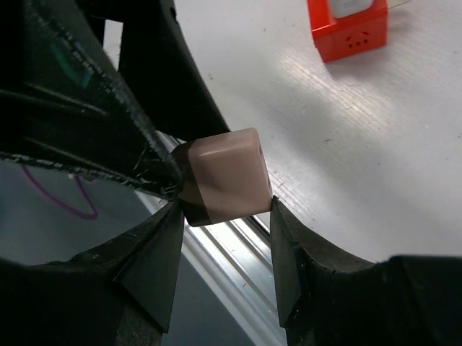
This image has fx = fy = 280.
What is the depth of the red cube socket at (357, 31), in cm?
24.3
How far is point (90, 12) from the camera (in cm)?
13.5
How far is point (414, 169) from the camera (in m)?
0.25
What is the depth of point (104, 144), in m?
0.10
